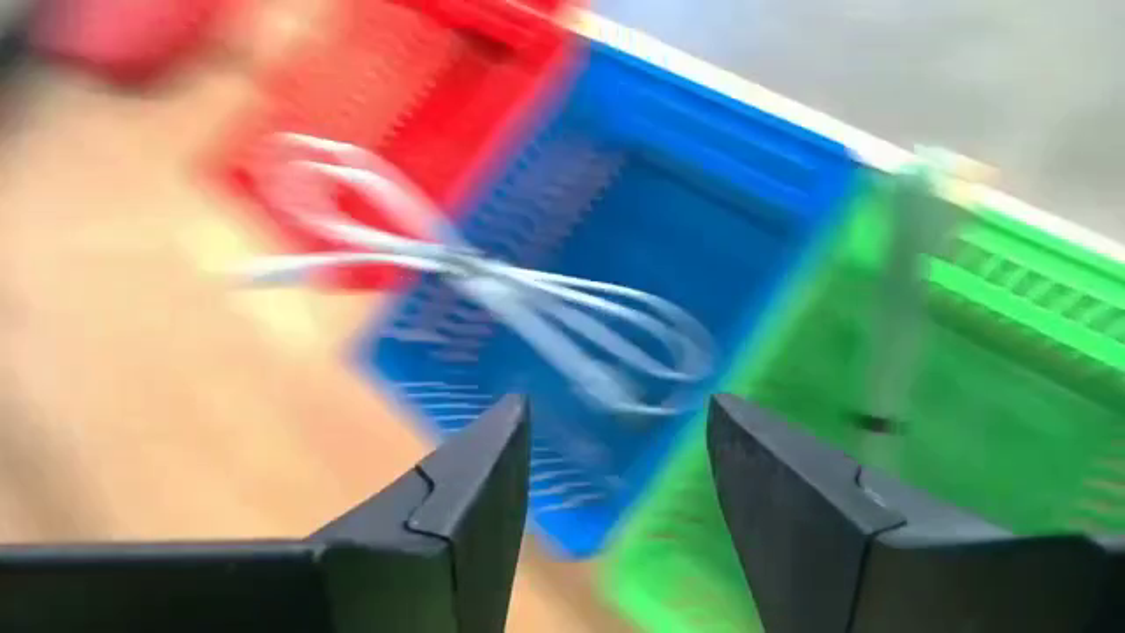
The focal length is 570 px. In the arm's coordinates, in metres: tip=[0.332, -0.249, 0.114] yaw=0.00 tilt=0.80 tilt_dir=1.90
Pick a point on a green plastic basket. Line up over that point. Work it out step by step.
Green plastic basket: at (1013, 424)
Spot straight below the gripper: (681, 463)
Offset right in the picture ≈ 0.106 m
Offset up in the picture ≈ 0.016 m
Picture right, in the arm's axes = (cos(yaw), sin(yaw)) = (cos(0.00), sin(0.00)) = (1.000, 0.000)
Picture up, in the arm's axes = (-sin(yaw), cos(yaw)) = (0.000, 1.000)
Move = offset right * picture right + offset up * picture up = 0.106 * (1.000, 0.000) + 0.016 * (0.000, 1.000) = (0.106, 0.016) m
Target = tip + move = (0.332, -0.249) + (0.106, 0.016) = (0.438, -0.233) m
Distance to move = sqrt(0.106^2 + 0.016^2) = 0.107 m
Lined up before the move (within 0.02 m)? 0.107 >= 0.02, so no
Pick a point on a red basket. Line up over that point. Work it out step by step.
Red basket: at (435, 72)
Spot straight below the gripper: (681, 463)
Offset right in the picture ≈ -0.126 m
Offset up in the picture ≈ 0.221 m
Picture right, in the arm's axes = (cos(yaw), sin(yaw)) = (cos(0.00), sin(0.00)) = (1.000, 0.000)
Picture up, in the arm's axes = (-sin(yaw), cos(yaw)) = (0.000, 1.000)
Move = offset right * picture right + offset up * picture up = -0.126 * (1.000, 0.000) + 0.221 * (0.000, 1.000) = (-0.126, 0.221) m
Target = tip + move = (0.332, -0.249) + (-0.126, 0.221) = (0.206, -0.028) m
Distance to move = sqrt((-0.126)^2 + 0.221^2) = 0.254 m
Lined up before the move (within 0.02 m)? 0.254 >= 0.02, so no
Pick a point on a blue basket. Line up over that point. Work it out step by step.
Blue basket: at (670, 194)
Spot straight below the gripper: (681, 463)
Offset right in the picture ≈ -0.002 m
Offset up in the picture ≈ 0.119 m
Picture right, in the arm's axes = (cos(yaw), sin(yaw)) = (cos(0.00), sin(0.00)) = (1.000, 0.000)
Picture up, in the arm's axes = (-sin(yaw), cos(yaw)) = (0.000, 1.000)
Move = offset right * picture right + offset up * picture up = -0.002 * (1.000, 0.000) + 0.119 * (0.000, 1.000) = (-0.002, 0.119) m
Target = tip + move = (0.332, -0.249) + (-0.002, 0.119) = (0.330, -0.130) m
Distance to move = sqrt((-0.002)^2 + 0.119^2) = 0.119 m
Lined up before the move (within 0.02 m)? 0.119 >= 0.02, so no
